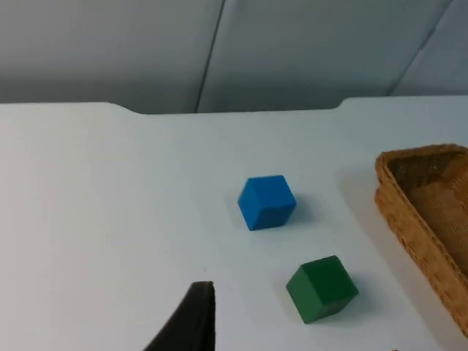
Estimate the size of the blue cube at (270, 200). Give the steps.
Actual size ≈ 7.2 cm
Opposite edges: (239, 206), (294, 197)
Apparent size = √((294 - 239)² + (206 - 197)²) = 56 px
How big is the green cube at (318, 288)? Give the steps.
Actual size ≈ 6.7 cm
Opposite edges: (293, 301), (347, 274)
Apparent size = √((347 - 293)² + (301 - 274)²) = 60 px
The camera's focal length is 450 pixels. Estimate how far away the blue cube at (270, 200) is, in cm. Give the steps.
Distance from the camera = focal length × actual size / apparent size = 450 × 7.2 / 56 = 57.9 cm
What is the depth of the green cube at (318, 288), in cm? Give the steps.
Distance from the camera = focal length × actual size / apparent size = 450 × 6.7 / 60 = 50.2 cm
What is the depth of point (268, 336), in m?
0.477
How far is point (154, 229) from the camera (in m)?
0.533
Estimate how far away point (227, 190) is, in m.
0.605
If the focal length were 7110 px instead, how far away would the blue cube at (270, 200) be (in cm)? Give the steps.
Distance from the camera = focal length × actual size / apparent size = 7110 × 7.2 / 56 = 914.1 cm
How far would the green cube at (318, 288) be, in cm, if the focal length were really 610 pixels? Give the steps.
Distance from the camera = focal length × actual size / apparent size = 610 × 6.7 / 60 = 68.1 cm
